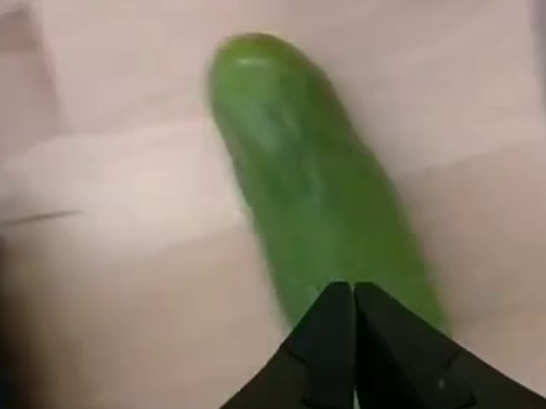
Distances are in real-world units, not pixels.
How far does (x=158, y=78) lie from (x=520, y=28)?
0.107 meters

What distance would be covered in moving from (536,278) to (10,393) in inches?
7.03

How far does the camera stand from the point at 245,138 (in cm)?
14.4

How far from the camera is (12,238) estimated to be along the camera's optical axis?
0.189m

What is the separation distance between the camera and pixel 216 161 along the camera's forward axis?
0.552 ft

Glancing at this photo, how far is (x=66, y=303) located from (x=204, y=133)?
78mm

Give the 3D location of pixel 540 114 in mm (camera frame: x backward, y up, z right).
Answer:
(-145, 25, 74)

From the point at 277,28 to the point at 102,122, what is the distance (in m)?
0.064

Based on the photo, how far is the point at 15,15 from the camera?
0.178m

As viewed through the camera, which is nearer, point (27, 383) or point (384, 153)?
point (384, 153)

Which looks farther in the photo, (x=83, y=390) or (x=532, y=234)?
(x=83, y=390)

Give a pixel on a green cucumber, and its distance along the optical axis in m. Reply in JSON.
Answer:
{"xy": [301, 188], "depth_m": 0.141}

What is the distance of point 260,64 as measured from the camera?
0.141 m

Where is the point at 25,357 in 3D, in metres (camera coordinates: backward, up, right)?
(-0.193, -0.055, -0.089)

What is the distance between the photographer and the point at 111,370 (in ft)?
0.610

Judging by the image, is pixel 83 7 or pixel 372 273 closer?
pixel 372 273

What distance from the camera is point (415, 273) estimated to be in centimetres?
14.4

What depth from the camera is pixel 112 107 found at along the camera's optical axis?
6.85 inches
